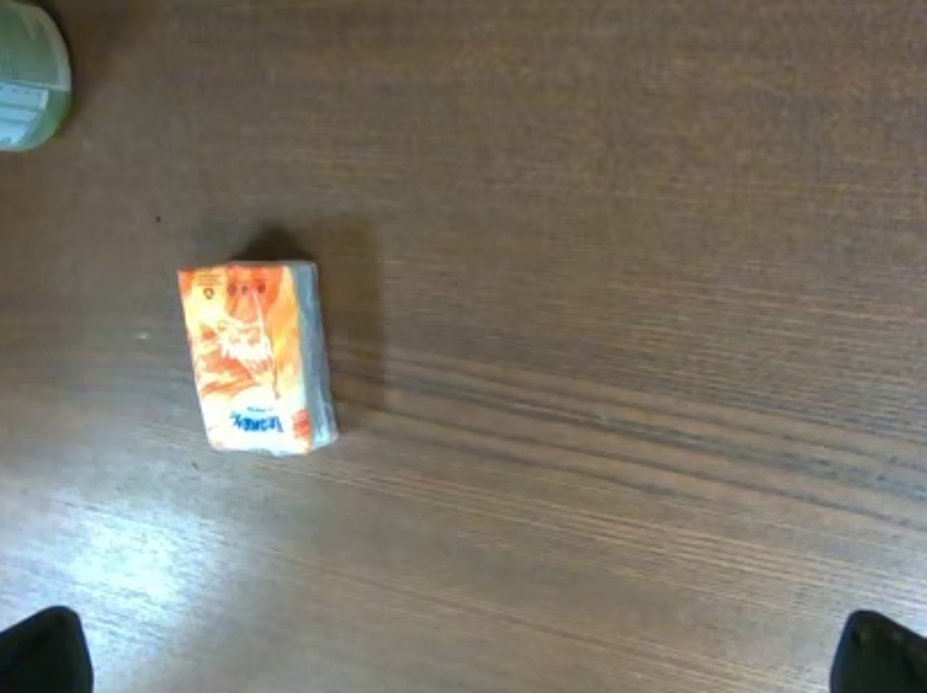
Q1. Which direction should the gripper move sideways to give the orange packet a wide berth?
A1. right

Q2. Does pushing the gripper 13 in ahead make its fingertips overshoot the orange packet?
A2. yes

